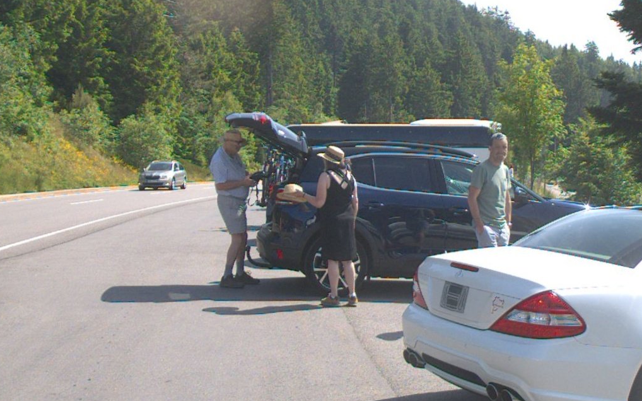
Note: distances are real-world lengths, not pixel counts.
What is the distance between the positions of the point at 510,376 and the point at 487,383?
0.23m

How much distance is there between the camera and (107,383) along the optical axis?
7025mm

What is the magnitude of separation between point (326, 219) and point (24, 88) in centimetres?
4380

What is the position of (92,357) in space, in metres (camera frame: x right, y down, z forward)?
(-1.72, 1.13, 7.87)

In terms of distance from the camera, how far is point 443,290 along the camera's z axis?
244 inches

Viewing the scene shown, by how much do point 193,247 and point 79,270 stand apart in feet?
11.2

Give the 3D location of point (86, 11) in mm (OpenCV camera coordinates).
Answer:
(-17526, -13519, 77139)

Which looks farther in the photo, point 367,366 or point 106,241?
point 106,241

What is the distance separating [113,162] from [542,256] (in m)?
66.5

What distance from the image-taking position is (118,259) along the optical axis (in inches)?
584

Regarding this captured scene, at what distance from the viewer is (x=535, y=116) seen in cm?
2639

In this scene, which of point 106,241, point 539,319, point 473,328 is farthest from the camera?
point 106,241

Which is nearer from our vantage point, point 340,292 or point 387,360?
point 387,360

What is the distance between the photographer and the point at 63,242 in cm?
1762

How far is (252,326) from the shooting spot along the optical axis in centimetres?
929

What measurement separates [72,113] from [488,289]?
62791 millimetres

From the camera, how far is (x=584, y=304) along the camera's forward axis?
5.34 metres

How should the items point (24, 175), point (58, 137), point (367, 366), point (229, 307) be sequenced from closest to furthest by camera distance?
point (367, 366) → point (229, 307) → point (24, 175) → point (58, 137)

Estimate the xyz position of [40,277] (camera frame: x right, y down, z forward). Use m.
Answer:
(-3.38, 0.89, 12.58)

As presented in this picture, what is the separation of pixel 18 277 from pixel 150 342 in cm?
463

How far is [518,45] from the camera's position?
26930mm

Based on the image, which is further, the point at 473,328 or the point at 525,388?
the point at 473,328

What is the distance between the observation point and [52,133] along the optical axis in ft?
205
